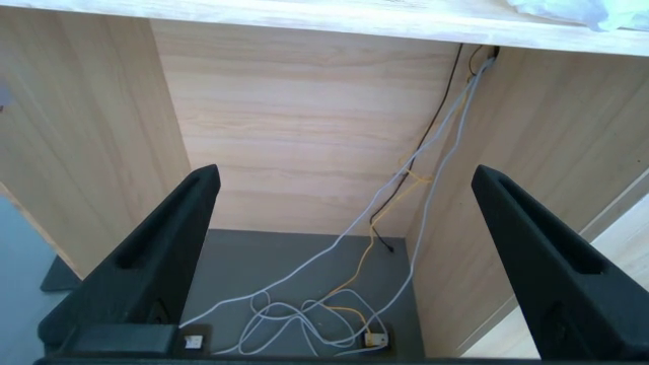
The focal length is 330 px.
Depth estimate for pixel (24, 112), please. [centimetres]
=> roughly 45 centimetres
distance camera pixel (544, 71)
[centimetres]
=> roughly 58 centimetres
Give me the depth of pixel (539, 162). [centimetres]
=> roughly 58 centimetres
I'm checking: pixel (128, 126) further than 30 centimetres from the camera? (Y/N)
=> Y
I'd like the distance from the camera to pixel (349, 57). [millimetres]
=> roughly 787 millimetres
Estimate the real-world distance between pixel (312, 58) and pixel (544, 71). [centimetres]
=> roughly 46 centimetres
